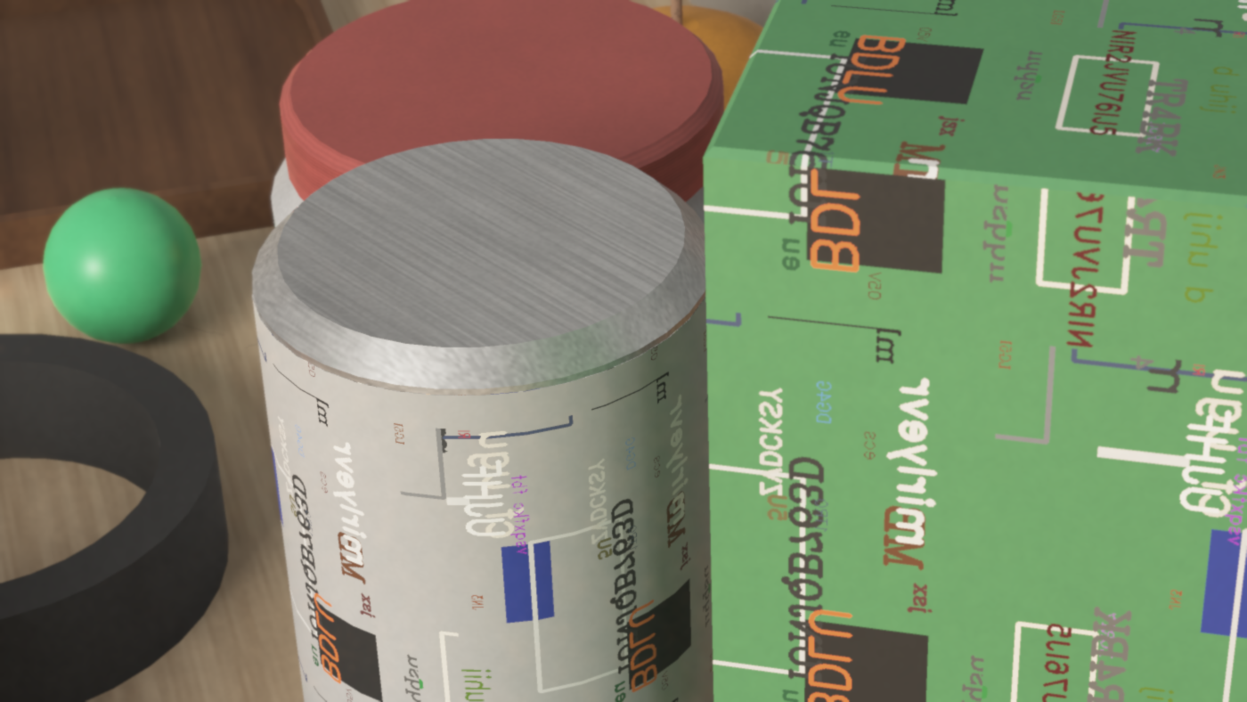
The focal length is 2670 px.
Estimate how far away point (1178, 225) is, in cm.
24.8
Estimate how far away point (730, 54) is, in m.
0.567
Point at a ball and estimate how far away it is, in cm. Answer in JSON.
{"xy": [122, 265], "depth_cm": 56.4}
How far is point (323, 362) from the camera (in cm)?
36.0
